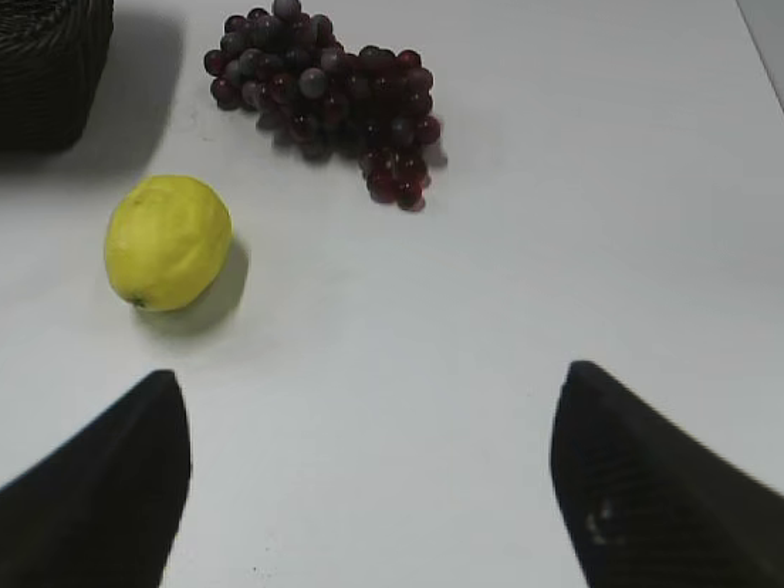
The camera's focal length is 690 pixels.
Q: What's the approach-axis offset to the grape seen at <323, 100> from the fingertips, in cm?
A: About 37.0 cm
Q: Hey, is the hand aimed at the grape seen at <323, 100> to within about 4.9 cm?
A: Yes
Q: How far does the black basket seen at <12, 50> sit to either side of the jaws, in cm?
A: Left by 20.4 cm
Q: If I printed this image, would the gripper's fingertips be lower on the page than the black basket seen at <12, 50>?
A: Yes
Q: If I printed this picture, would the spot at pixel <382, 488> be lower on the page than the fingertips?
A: Yes
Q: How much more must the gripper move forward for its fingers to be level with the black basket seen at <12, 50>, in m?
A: About 0.331 m
